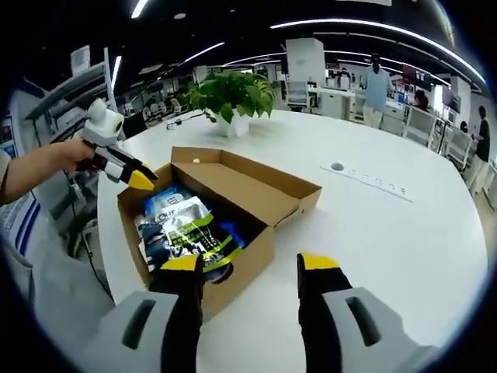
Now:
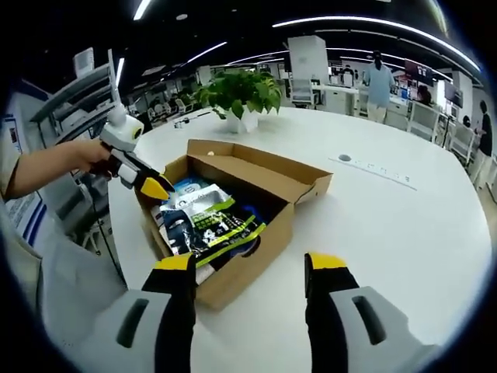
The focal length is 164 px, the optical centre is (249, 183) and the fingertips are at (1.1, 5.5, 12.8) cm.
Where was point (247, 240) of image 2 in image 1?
[221, 264]
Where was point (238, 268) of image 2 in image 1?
[213, 290]
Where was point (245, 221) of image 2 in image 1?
[221, 242]
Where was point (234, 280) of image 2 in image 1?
[211, 300]
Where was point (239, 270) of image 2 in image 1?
[215, 292]
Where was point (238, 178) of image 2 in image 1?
[217, 193]
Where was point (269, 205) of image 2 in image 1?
[249, 224]
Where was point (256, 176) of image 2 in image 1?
[239, 190]
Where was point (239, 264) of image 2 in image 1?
[213, 288]
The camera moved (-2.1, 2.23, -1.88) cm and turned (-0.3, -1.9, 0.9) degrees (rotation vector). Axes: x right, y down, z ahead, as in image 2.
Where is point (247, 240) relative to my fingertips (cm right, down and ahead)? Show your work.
In image 1: (221, 264)
Lens distortion: too large to triangulate
Depth by eye ≈ 18.8 cm
Right of the camera ≈ -0.3 cm
Down from the camera ≈ 6.8 cm
Offset = (right, down, depth) − fingertips = (-0.3, 6.8, 18.8) − (1.1, 5.5, 12.8) = (-1.4, 1.3, 6.0) cm
Between the fingers? no
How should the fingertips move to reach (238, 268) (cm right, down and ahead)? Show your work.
In image 1: (213, 290)
Lens distortion: too large to triangulate
Depth by eye ≈ 15.7 cm
Right of the camera ≈ -1.2 cm
Down from the camera ≈ 9.0 cm
Offset = (right, down, depth) − fingertips = (-1.2, 9.0, 15.7) − (1.1, 5.5, 12.8) = (-2.3, 3.5, 2.9) cm
Between the fingers? no
